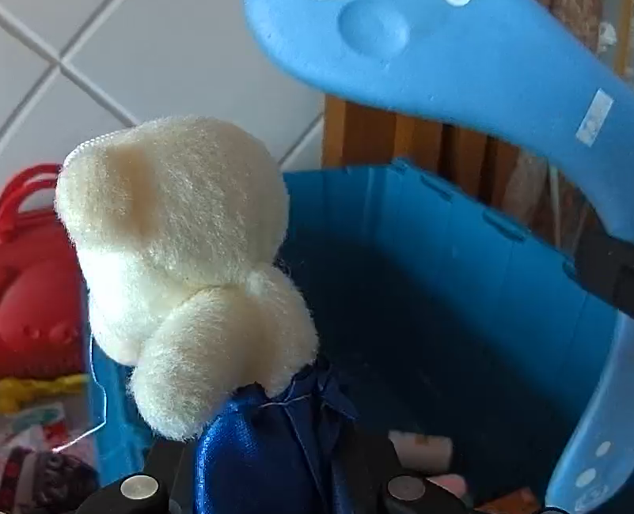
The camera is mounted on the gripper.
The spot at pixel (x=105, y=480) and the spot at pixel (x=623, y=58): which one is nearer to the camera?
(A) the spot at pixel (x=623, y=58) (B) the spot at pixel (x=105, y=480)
B
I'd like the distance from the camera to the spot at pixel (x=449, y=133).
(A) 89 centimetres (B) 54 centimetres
A
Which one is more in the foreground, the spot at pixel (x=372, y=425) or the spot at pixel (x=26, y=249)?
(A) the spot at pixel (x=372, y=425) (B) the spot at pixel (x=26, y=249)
B
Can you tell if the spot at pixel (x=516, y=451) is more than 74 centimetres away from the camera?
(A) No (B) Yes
A
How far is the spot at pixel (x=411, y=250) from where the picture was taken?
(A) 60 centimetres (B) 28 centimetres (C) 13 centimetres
A
